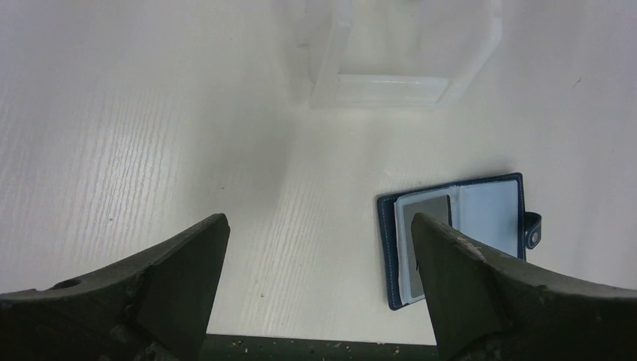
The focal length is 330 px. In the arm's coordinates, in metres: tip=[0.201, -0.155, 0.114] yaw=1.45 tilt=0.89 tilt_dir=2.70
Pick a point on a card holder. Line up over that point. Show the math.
Card holder: pixel (474, 195)
Where the gripper would land: (270, 198)
Gap right in the picture: about 0.194 m
Gap up in the picture: about -0.004 m
Picture right, in the arm's axes = (cos(yaw), sin(yaw)) = (cos(1.45), sin(1.45)) = (0.121, 0.993)
Picture up, in the arm's axes = (-sin(yaw), cos(yaw)) = (-0.993, 0.121)
Move = gap right * picture right + gap up * picture up = 0.194 * (0.121, 0.993) + (-0.004) * (-0.993, 0.121) = (0.027, 0.192) m
New position = tip + move = (0.201, -0.155) + (0.027, 0.192) = (0.228, 0.037) m
Length of the move = sqrt(0.027^2 + 0.192^2) = 0.194 m
Lined up before the move (within 0.02 m)? 0.194 >= 0.02, so no
